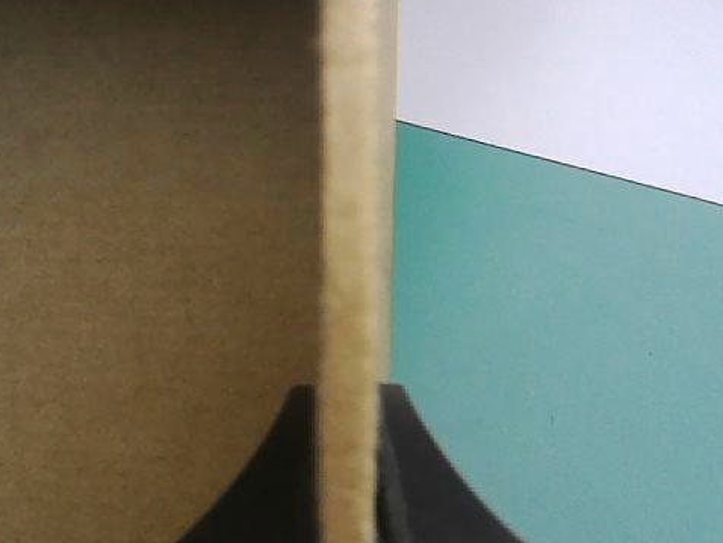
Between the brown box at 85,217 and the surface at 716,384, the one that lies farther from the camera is the surface at 716,384.
